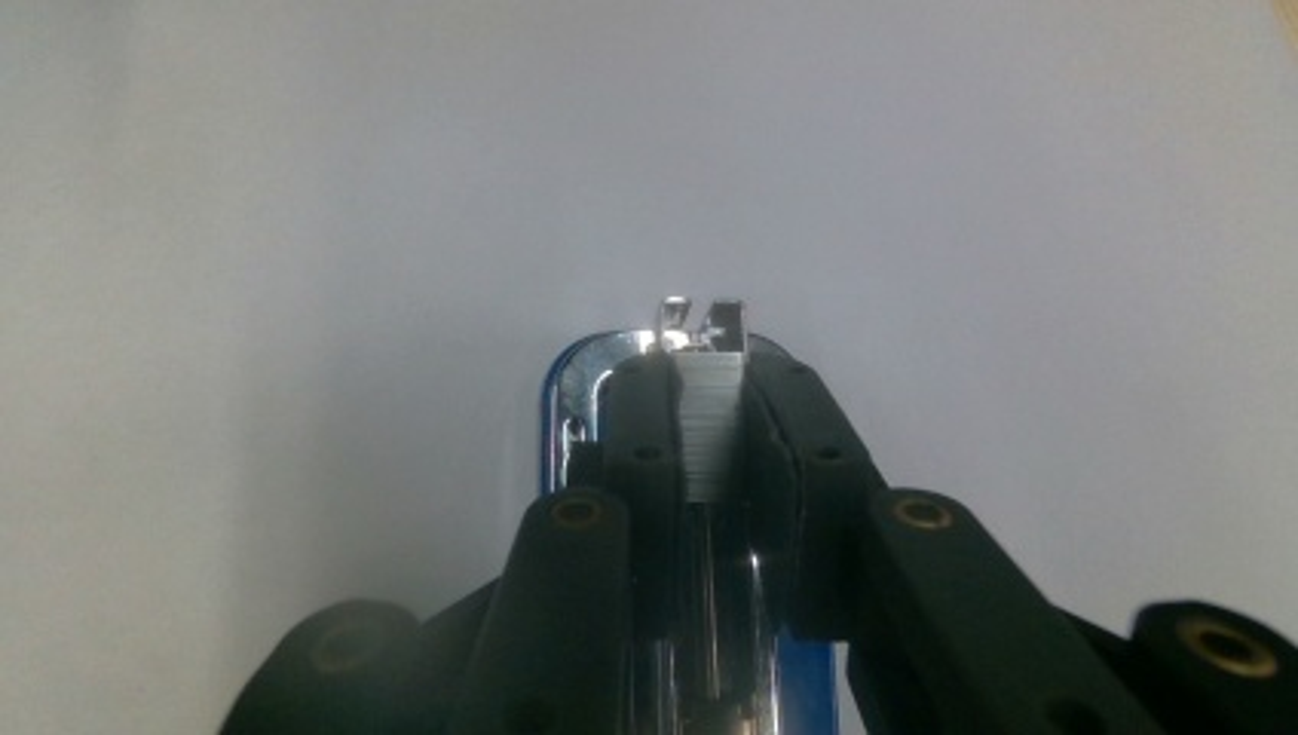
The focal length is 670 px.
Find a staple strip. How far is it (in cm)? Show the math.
Position in the image: (708, 427)
Opposite edges: (708, 353), (708, 500)
Apparent size = 500 - 353 = 147 px
Physical size ≈ 2.0 cm
Depth = focal length * physical size / apparent size = 670 * 2.0 / 147 = 9.1 cm
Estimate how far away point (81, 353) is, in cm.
14.3
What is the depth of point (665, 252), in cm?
16.3
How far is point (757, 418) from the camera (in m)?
0.087
